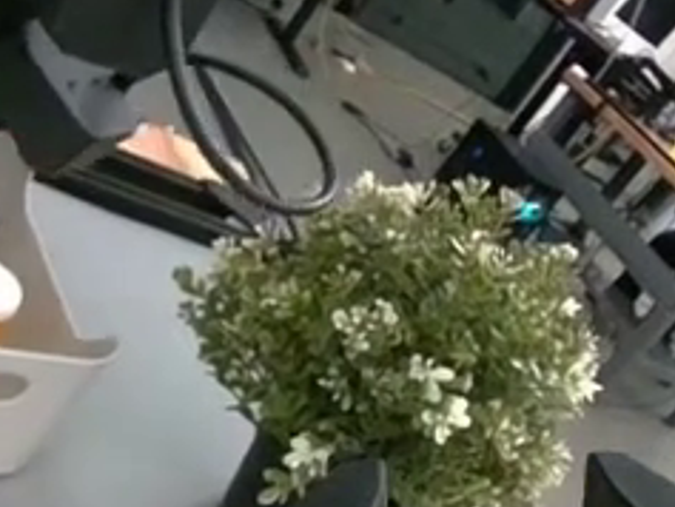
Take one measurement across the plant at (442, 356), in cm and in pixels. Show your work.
Actual span ≈ 15.6 cm
Endpoints: (264, 434), (575, 299)
Apparent span = √((575 - 264)² + (434 - 299)²) = 339 px
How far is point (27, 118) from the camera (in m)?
0.361
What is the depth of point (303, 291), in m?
0.389
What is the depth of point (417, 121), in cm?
457.0
